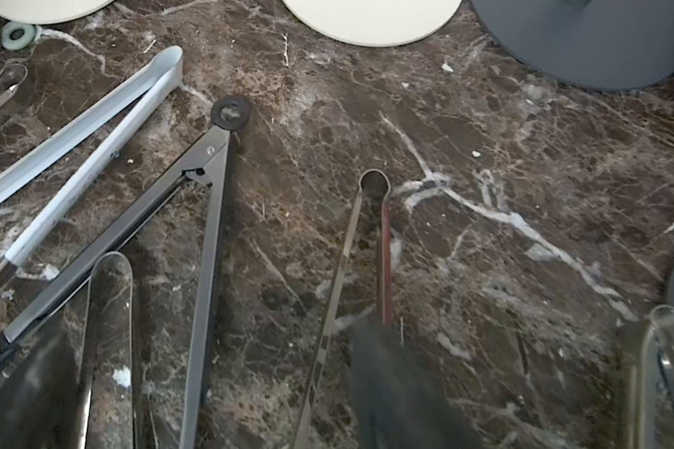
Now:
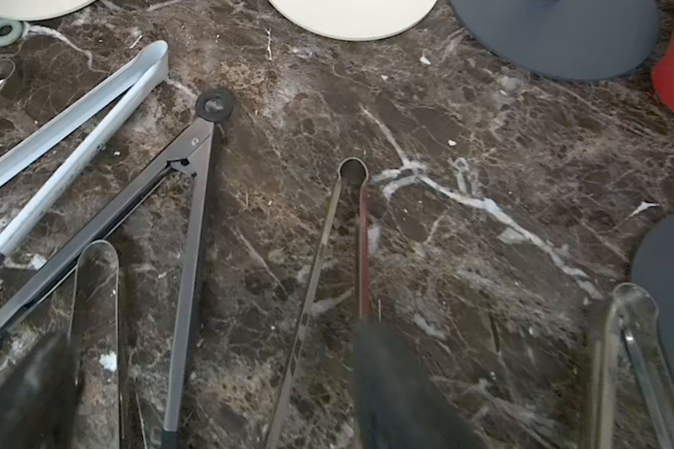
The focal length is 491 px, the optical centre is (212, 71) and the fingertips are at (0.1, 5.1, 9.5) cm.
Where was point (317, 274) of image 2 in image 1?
[338, 290]
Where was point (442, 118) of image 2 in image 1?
[466, 128]
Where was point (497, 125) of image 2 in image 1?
[523, 135]
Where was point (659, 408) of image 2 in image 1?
out of view
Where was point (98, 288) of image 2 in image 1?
[111, 301]
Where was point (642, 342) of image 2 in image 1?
out of view
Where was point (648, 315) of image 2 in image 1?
out of view
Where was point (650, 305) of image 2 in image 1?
out of view
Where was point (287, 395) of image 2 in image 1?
[308, 417]
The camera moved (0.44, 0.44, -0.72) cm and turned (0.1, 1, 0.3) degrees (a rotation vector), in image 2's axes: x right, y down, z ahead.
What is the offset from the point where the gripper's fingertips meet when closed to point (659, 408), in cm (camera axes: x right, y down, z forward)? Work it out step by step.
Same point in image 1: out of view, so can't triangulate
Depth by eye ~ 21.4 cm
Right of the camera ~ 19.5 cm
Down from the camera ~ 13.8 cm
Offset = (right, down, depth) - fingertips = (19.5, 13.8, 21.4) - (0.1, 5.1, 9.5) = (19.4, 8.7, 11.9) cm
Between the fingers? no
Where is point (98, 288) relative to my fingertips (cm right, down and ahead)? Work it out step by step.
Same point in image 1: (111, 301)
Lens distortion: small
Corrected for the turn = (111, 301) rotated by (-0.1, -1, -0.3) degrees = (103, 303)
Shift in y = 303 - 288 = 15 px
Pixels from centre = 303 - 71 = 232 px
Depth = (focal length * move down - pixels from centre * move ahead) / shift = (491 * 0.44 - 232 * (-0.72)) / 15 = (216.04 - (-167.04)) / 15 = 383.08 / 15 = 25.5 cm
Right of the camera ~ -6.0 cm
Down from the camera ~ 10.5 cm
Offset = (right, down, depth) - fingertips = (-6.0, 10.5, 25.5) - (0.1, 5.1, 9.5) = (-6.1, 5.4, 16.0) cm
Between the fingers? no
